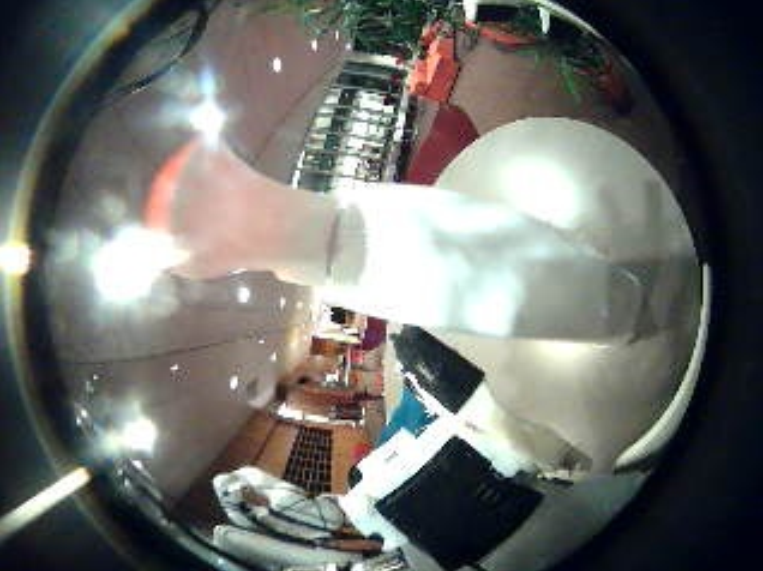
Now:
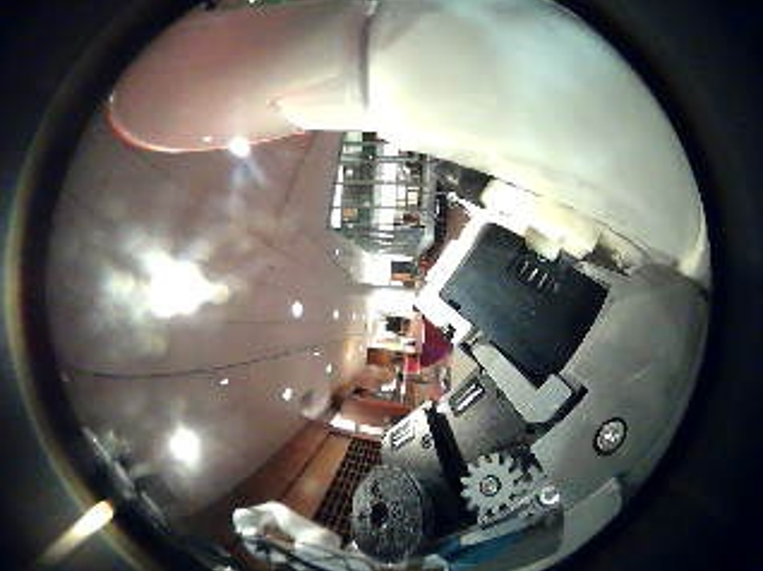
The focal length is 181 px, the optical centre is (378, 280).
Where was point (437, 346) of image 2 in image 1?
[376, 334]
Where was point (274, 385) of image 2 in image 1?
[221, 372]
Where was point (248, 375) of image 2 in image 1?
[197, 361]
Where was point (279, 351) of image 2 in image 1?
[226, 337]
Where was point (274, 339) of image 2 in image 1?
[221, 325]
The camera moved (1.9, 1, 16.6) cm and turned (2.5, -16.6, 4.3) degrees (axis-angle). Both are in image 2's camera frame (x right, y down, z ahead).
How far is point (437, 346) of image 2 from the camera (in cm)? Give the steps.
Same point in image 1: (376, 334)
Lens distortion: small
With the camera's turn undone = (376, 334) rotated by (-2.5, 16.6, -4.3) degrees = (435, 343)
Parallax in y = 343 − 346 = -3 px, too small to triangulate
Depth ≈ 140.8 cm
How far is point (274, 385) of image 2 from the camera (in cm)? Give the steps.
Same point in image 1: (221, 372)
Lens distortion: too large to triangulate
Depth ≈ 266.2 cm
